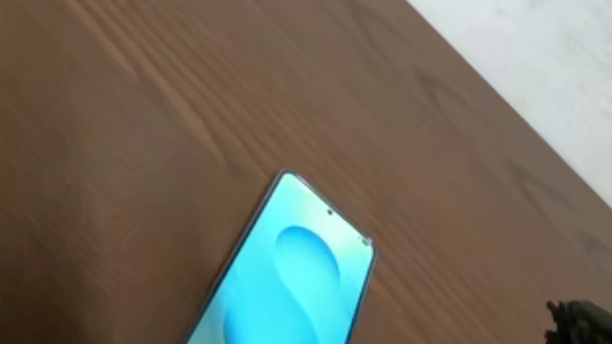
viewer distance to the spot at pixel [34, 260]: 23.2 centimeters
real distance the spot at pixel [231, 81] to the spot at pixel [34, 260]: 16.7 centimeters
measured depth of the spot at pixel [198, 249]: 28.6 centimeters
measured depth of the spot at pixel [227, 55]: 37.5 centimeters
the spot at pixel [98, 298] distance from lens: 24.2 centimeters
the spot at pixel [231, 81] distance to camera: 36.3 centimeters
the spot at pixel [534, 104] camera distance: 63.7 centimeters
